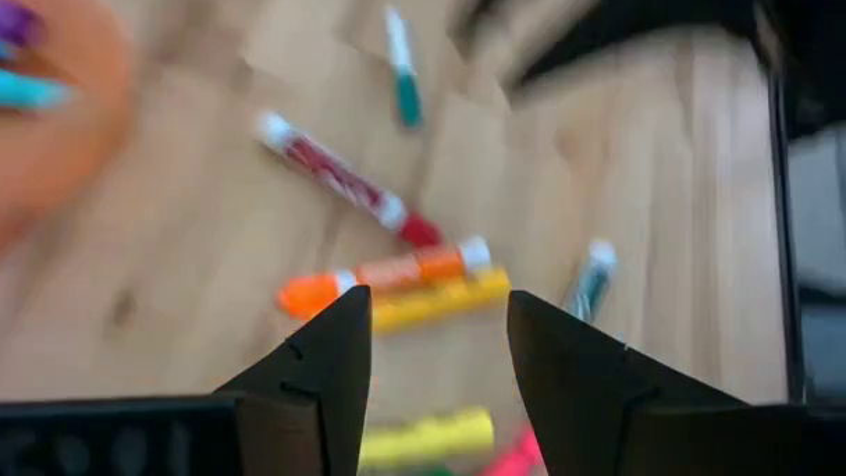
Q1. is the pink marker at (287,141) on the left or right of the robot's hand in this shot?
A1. Left.

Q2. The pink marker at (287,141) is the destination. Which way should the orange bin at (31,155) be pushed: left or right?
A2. Right.

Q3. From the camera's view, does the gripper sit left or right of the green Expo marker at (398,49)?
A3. Right.

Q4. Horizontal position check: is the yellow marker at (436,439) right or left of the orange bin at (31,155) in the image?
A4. Right.

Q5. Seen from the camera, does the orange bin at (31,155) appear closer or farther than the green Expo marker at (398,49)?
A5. Closer.

